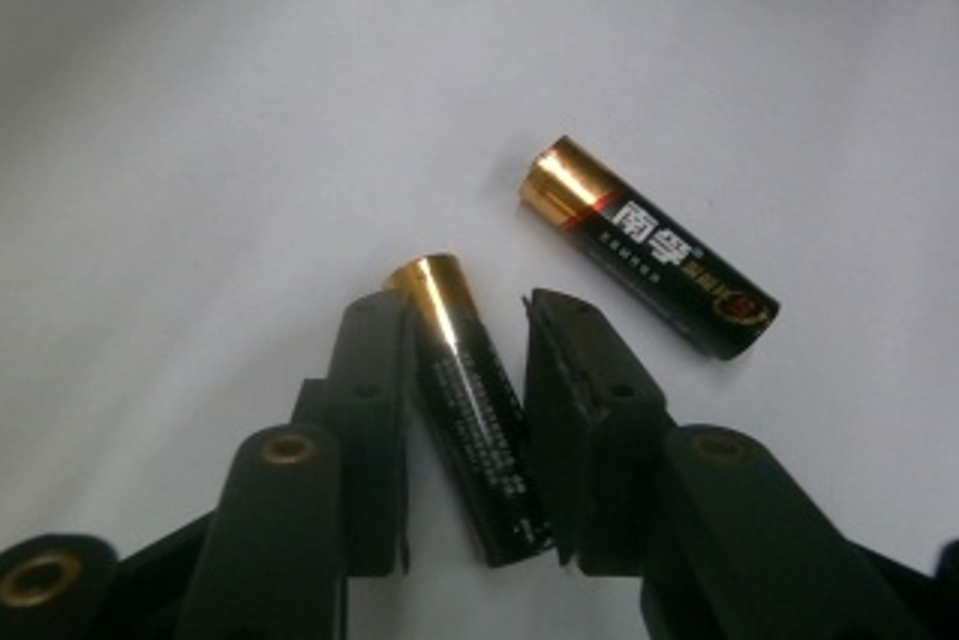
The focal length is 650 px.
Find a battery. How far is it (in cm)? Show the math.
Pixel: (620, 229)
Edge pixels: (534, 163), (755, 338)
Size in pixels = √((755 − 534)² + (338 − 163)²) = 282 px
Actual size ≈ 4.9 cm
Distance from the camera = focal length × actual size ÷ size in pixels = 650 × 4.9 ÷ 282 = 11.3 cm
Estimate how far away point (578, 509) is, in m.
0.07
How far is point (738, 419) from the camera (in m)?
0.12
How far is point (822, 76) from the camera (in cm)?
15.0
